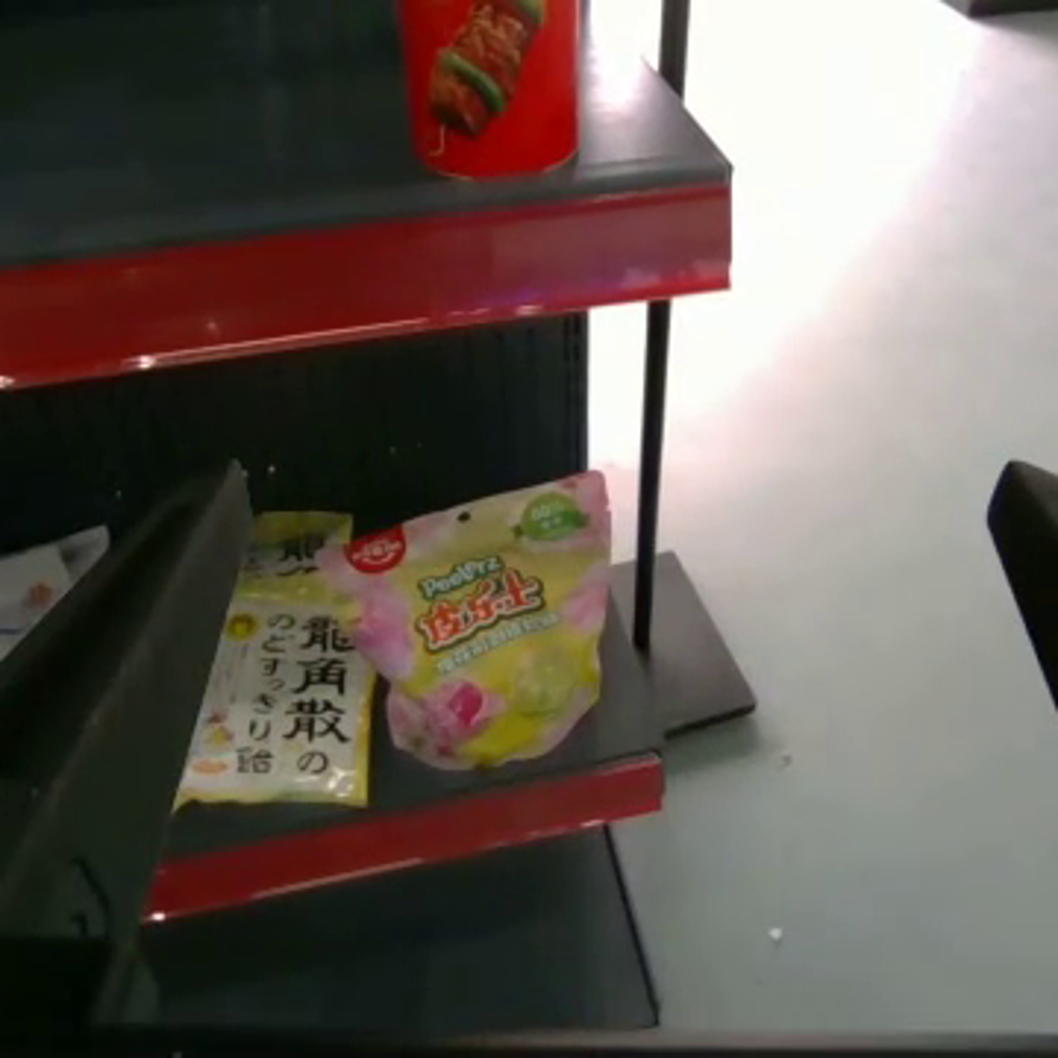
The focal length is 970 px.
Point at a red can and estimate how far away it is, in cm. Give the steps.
Position in the image: (515, 119)
Edges: (409, 89), (574, 89)
Size in the image = 574 - 409 = 165 px
True size ≈ 5.9 cm
Distance = focal length × true size / size in the image = 970 × 5.9 / 165 = 34.7 cm
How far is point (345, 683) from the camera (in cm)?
68.9
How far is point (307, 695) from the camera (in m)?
0.681
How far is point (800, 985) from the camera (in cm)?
112.1
